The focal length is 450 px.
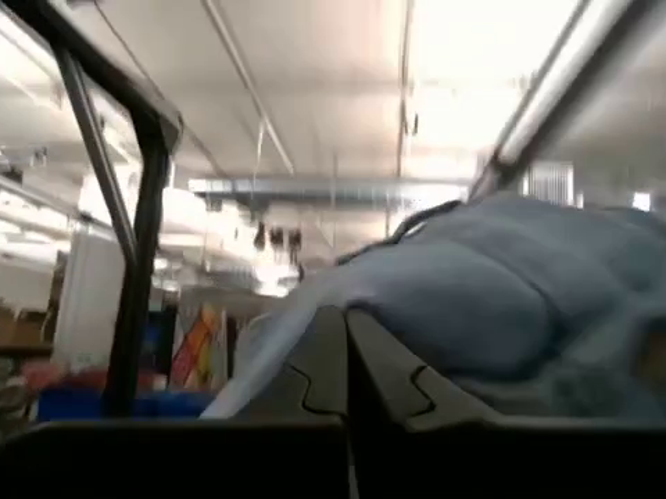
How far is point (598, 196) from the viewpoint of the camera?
118.96 inches

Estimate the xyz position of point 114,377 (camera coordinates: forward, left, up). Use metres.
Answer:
(0.573, 0.291, -0.171)

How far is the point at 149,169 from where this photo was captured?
0.605 metres

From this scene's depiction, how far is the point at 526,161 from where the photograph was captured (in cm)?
154.5

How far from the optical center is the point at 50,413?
6.503ft

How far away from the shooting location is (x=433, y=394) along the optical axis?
66mm

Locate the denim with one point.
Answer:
[461,297]

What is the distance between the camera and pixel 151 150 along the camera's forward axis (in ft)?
2.009

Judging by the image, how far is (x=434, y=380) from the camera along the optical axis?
70 mm

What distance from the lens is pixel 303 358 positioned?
0.249 ft

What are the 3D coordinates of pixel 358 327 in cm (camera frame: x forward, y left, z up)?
(9.1, -0.5, -1.6)

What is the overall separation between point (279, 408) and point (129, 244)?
585mm
